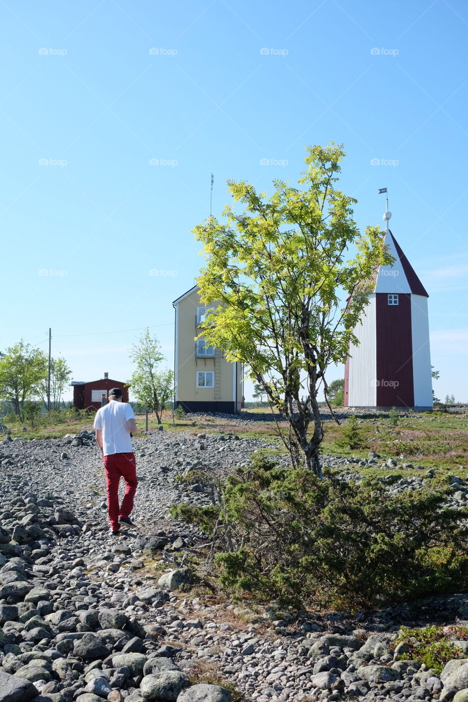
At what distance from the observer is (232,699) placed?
159 inches

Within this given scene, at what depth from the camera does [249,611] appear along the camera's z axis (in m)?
5.54

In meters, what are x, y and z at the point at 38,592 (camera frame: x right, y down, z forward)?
(-1.99, 2.46, 5.77)

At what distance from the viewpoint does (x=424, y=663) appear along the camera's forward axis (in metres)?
4.18

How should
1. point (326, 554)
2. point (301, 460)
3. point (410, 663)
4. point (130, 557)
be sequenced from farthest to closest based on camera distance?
point (301, 460) → point (130, 557) → point (326, 554) → point (410, 663)

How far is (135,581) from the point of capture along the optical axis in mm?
6625

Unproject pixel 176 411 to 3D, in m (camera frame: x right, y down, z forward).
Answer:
(-3.59, 3.80, 35.59)

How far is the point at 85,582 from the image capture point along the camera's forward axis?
652cm

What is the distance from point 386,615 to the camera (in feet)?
17.0

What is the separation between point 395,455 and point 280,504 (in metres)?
11.9

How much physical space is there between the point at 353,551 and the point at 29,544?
497 cm

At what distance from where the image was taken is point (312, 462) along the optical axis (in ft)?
28.3

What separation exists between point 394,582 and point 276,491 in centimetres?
146

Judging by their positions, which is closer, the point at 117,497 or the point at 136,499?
the point at 117,497

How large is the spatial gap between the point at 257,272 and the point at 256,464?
2.89 m

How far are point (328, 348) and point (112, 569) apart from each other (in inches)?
172

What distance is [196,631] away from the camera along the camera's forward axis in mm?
5242

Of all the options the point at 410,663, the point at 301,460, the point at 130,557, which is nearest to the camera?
the point at 410,663

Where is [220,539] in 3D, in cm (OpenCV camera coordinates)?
(-16, 229, 691)

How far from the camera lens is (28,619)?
17.1ft

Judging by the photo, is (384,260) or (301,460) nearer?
(384,260)

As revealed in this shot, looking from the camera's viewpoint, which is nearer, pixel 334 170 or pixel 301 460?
pixel 334 170

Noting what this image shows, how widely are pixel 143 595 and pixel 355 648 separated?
8.08ft
